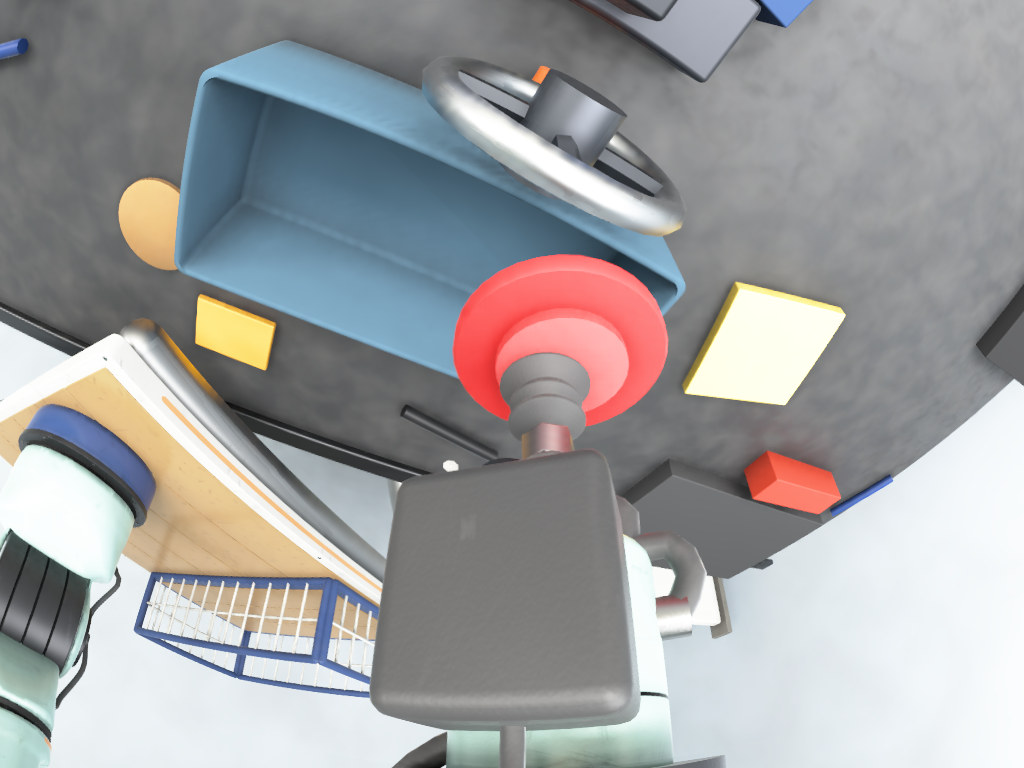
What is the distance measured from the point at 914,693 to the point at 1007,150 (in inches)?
52.14

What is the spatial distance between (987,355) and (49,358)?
2878 millimetres

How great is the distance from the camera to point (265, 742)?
3.842ft

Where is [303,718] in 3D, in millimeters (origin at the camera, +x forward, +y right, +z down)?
(1293, -707, 1135)

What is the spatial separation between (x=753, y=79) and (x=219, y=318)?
527 mm

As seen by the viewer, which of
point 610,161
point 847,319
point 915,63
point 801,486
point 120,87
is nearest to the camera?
point 610,161

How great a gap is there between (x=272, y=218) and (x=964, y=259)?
2.305 ft

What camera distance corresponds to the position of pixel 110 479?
355mm

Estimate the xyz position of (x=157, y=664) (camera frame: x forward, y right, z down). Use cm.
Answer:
(114.0, -117.3, 92.9)

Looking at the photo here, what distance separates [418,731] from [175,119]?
1877 mm

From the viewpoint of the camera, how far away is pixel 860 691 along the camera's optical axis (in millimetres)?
961

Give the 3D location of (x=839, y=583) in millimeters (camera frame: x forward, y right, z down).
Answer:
(1195, 1010, 615)

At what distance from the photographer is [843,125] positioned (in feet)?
0.979

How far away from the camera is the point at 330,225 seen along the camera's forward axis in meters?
0.376

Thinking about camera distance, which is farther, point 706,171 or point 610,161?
point 706,171

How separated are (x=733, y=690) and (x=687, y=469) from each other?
1324mm

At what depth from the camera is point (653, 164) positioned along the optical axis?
22.9cm

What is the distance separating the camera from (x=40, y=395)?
1.094ft

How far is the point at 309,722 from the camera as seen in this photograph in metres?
1.294

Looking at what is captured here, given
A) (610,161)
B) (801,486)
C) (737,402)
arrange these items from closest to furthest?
(610,161) < (737,402) < (801,486)

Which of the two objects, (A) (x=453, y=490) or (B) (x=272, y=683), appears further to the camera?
(B) (x=272, y=683)

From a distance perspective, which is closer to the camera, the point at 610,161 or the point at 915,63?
the point at 610,161

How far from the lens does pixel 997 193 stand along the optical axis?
12.09 inches
